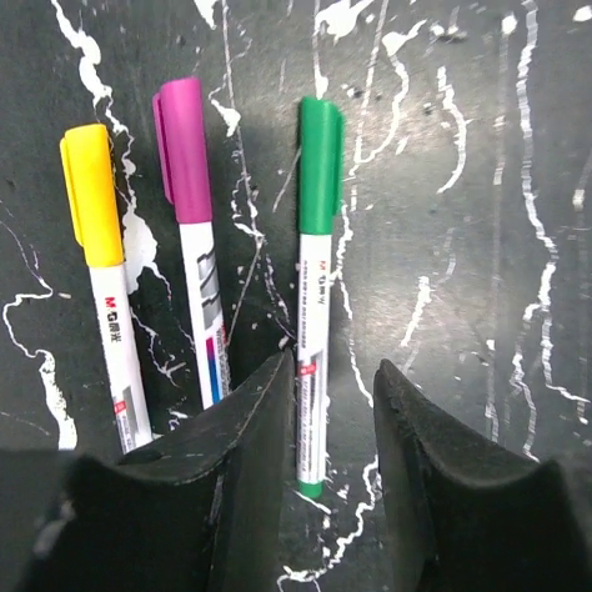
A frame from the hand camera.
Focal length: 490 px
Input: Camera's-eye view: which sideways move, left or right, would carry the gripper clear of the purple-capped pen near column 177, row 100?
Output: right
Input: Suppose someone pokes the yellow-capped pen near column 84, row 144 so it slides left in the picture; does it go toward the centre or away from the centre of the frame?
Output: away from the centre
Input: Camera's-eye view: which sideways move, right or left, would risk hitting the yellow-capped pen near column 84, row 144?
Output: left
Input: Of the purple-capped pen near column 177, row 100 or the green cap near column 322, row 119, which would a left-moving sweep hit last?
Output: the purple-capped pen
